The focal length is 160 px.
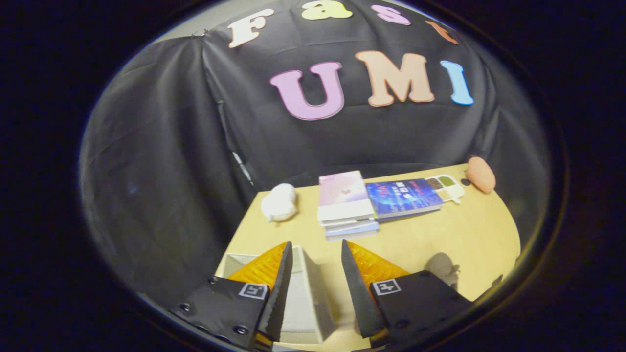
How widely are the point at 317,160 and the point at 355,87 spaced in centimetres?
47.3

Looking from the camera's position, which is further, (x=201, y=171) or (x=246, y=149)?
(x=246, y=149)

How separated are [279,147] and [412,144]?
2.318 ft

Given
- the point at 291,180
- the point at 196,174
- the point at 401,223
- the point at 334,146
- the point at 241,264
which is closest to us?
the point at 241,264

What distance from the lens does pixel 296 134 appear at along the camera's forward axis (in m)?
0.771

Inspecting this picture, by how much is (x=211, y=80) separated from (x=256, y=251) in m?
0.958

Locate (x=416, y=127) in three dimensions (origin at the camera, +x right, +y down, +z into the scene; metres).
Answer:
(0.480, -0.310, 0.639)

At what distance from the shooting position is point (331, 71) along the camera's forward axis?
1.743 ft

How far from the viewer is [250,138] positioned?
0.790 meters

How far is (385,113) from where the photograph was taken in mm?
630

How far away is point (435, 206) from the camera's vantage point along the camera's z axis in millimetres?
424

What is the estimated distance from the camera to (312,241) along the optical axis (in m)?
0.480

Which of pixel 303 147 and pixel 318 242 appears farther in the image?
pixel 303 147

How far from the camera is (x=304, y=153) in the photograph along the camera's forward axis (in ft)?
2.751

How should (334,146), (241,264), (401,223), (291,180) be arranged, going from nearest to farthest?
(241,264)
(401,223)
(334,146)
(291,180)

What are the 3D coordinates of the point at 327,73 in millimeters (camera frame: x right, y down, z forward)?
(40, -549, 541)

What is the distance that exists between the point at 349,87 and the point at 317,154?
0.429 m

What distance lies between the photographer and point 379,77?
0.511 meters

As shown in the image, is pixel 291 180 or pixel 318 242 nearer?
pixel 318 242

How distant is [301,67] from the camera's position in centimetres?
53.1

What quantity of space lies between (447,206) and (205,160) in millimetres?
1032

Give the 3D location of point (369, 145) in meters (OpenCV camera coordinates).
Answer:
(0.257, -0.212, 0.757)

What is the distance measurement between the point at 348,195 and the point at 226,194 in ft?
1.996
